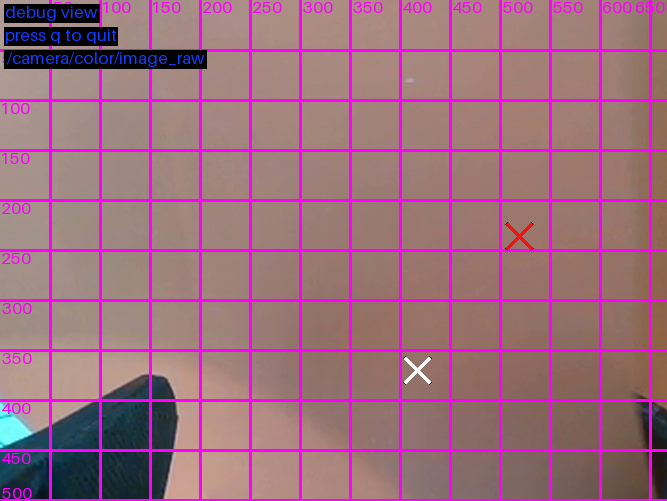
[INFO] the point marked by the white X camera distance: 22.8 centimetres
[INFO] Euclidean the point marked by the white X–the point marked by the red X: 5.4 centimetres
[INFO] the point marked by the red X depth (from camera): 22.7 centimetres
